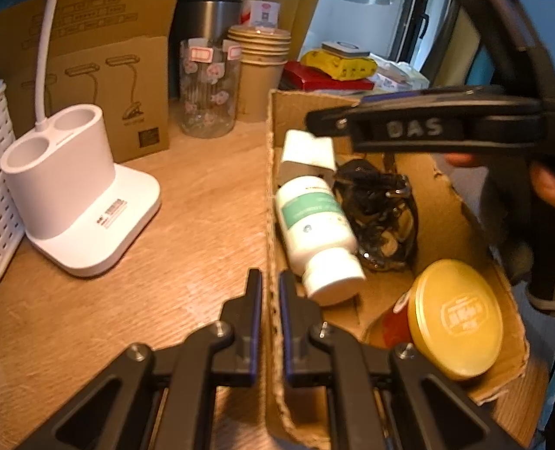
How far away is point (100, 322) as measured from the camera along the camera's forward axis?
125 mm

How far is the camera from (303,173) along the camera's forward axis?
0.701ft

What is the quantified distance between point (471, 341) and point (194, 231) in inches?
7.16

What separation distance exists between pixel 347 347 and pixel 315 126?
0.443 feet

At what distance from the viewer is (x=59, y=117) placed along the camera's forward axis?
138 mm

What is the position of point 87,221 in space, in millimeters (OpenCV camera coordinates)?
(-136, -1, 156)

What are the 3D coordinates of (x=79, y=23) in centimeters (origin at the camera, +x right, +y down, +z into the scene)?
(-14.1, -14.3, 10.7)

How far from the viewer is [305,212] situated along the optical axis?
0.15 m

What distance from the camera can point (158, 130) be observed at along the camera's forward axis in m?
0.23

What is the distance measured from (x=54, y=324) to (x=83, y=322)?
0.075 ft

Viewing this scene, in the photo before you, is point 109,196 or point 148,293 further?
point 109,196

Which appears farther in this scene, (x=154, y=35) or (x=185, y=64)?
(x=185, y=64)

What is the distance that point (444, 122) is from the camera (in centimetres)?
7.6

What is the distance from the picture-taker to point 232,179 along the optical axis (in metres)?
0.23

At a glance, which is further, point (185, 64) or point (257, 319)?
point (185, 64)

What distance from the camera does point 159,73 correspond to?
0.626ft

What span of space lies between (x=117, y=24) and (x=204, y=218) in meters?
0.17

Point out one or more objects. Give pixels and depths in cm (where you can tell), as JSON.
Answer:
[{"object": "open cardboard box", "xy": [276, 235]}, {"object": "gold lid", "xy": [455, 318], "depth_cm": 8.8}, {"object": "white pill bottle", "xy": [316, 231], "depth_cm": 14.6}]
